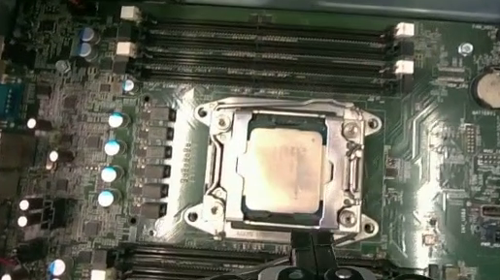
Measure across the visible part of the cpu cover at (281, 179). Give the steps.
Real size: about 7.5 cm
Edges: (279, 241), (284, 100)
Size in the image = sqrt((284 - 279)^2 + (241 - 100)^2) = 141 px
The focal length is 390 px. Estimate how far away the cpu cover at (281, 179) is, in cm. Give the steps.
Distance = focal length * real size / size in the image = 390 * 7.5 / 141 = 20.7 cm
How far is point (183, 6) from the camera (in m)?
0.222
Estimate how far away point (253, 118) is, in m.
0.209
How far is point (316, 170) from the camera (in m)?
0.201
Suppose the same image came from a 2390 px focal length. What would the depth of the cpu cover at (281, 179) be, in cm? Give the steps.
Distance = focal length * real size / size in the image = 2390 * 7.5 / 141 = 127.1 cm
